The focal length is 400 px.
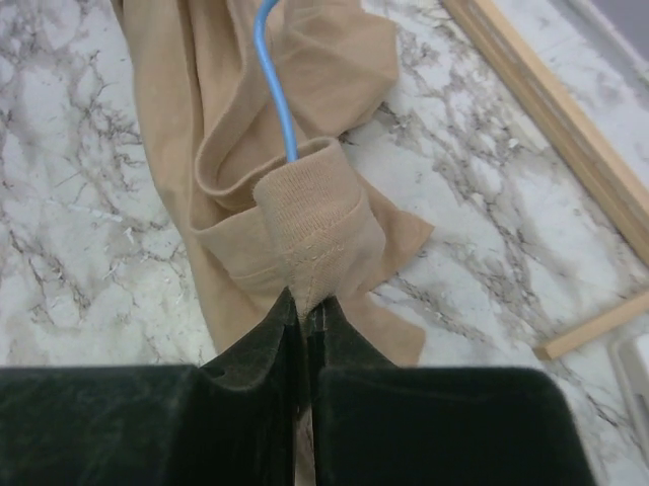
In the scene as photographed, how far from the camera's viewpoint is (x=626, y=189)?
335mm

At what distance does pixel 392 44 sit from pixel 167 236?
305 mm

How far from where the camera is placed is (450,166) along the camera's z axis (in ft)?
1.30

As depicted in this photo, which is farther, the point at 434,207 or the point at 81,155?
the point at 81,155

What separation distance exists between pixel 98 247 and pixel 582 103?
513 mm

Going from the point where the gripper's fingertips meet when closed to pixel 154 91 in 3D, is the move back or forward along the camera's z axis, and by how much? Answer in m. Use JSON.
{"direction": "forward", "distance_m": 0.066}

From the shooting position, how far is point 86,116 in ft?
1.45

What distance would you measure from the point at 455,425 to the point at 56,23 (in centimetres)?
63.8

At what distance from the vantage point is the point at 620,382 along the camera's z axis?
326mm

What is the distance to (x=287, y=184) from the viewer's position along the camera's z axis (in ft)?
0.44

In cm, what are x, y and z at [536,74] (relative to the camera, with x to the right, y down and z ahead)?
(19.8, -16.0, 37.1)

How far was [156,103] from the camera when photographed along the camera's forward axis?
21.5cm

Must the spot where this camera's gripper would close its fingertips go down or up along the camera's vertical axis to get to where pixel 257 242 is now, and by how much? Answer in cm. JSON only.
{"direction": "up", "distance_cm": 1.9}

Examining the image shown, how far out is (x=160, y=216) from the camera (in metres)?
0.40

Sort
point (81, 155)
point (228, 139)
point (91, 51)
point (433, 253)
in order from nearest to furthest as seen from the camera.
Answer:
point (228, 139) → point (433, 253) → point (81, 155) → point (91, 51)

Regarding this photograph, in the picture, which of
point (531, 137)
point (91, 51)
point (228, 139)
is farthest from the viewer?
point (91, 51)

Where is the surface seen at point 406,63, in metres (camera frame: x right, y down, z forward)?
(0.088, -0.200, 0.436)

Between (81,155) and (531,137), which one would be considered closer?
(531,137)

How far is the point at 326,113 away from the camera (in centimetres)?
38.3

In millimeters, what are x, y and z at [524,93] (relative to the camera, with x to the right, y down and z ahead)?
(200, -153, 398)

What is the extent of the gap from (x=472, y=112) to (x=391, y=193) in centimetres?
12.5

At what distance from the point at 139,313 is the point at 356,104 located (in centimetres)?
28.7

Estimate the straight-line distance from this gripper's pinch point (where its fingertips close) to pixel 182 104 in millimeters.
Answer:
131

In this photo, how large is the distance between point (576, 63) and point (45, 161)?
1.913ft

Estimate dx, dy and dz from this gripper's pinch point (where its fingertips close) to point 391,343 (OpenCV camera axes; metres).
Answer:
(0.062, 0.065, 0.186)

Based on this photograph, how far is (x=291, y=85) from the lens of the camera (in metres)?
0.38

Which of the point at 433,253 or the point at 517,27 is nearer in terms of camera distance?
the point at 433,253
